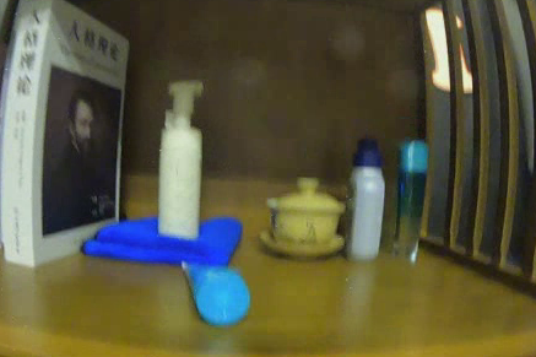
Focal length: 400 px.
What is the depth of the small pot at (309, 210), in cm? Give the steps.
Actual size ≈ 6.8 cm
Edge pixels: (272, 212), (344, 209)
Size in pixels = sqrt((344 - 272)^2 + (212 - 209)^2) = 72 px
Depth = focal length * actual size / size in pixels = 400 * 6.8 / 72 = 37.8 cm
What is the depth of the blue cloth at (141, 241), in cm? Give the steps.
Actual size ≈ 14.2 cm
Edge pixels: (85, 241), (238, 241)
Size in pixels = 238 - 85 = 153 px
Depth = focal length * actual size / size in pixels = 400 * 14.2 / 153 = 37.1 cm
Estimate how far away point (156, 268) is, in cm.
32.5
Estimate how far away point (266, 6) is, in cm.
45.7
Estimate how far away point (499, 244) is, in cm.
28.6
